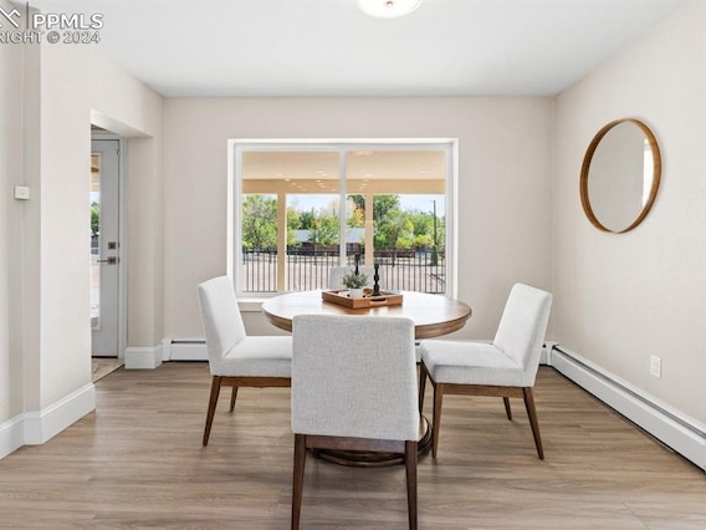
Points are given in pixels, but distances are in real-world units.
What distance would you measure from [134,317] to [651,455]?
150 inches

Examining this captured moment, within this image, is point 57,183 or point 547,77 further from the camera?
point 547,77

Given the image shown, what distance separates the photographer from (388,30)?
285 centimetres

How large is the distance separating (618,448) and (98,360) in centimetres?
411

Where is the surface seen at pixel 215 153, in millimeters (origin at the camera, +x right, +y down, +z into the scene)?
(-1226, -991, 4231)

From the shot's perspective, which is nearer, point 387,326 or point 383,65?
point 387,326

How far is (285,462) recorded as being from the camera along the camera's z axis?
2.39 m

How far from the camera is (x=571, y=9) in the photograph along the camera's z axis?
260cm

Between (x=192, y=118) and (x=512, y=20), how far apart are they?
2.77 m

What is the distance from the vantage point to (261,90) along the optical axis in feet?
13.0

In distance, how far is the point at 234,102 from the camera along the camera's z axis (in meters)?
4.21

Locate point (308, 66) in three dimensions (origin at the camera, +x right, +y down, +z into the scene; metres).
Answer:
(-0.32, -1.43, 3.43)

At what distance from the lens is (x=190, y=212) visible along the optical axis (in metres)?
4.25

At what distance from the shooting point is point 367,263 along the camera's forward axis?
4.46 metres

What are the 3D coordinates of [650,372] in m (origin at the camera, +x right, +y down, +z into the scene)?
(1.76, 0.64, 2.86)

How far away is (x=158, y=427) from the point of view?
2.82 m

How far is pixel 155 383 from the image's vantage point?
366cm

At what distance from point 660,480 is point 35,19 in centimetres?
392

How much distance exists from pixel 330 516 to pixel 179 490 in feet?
2.30

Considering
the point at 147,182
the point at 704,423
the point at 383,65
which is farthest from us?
the point at 147,182

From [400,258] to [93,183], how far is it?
9.34ft

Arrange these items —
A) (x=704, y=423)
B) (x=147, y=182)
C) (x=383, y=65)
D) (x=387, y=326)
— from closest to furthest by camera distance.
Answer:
(x=387, y=326) < (x=704, y=423) < (x=383, y=65) < (x=147, y=182)

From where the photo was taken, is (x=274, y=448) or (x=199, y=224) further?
(x=199, y=224)
